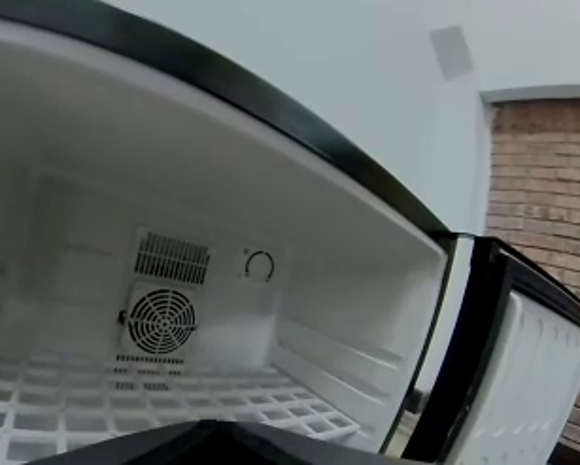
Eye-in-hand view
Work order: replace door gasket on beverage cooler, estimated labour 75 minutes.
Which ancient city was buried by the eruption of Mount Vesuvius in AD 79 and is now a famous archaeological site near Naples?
Pompeii was buried by the eruption of Mount Vesuvius in AD 79.
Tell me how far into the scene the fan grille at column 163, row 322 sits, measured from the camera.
29 centimeters or so.
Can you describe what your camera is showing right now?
It shows the empty white inside of an open fridge with a vent and a round fan grille at the back, a wire shelf, an open door on the right, and white and brick walls beyond.
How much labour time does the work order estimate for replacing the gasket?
The work order estimates 75 minutes of labour.
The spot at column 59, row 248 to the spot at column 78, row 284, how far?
4 centimeters
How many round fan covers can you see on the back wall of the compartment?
There is one round fan cover on the back wall.
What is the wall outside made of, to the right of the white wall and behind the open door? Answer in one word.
Brick
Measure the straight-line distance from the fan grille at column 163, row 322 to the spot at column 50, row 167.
I'd say 21 centimeters.
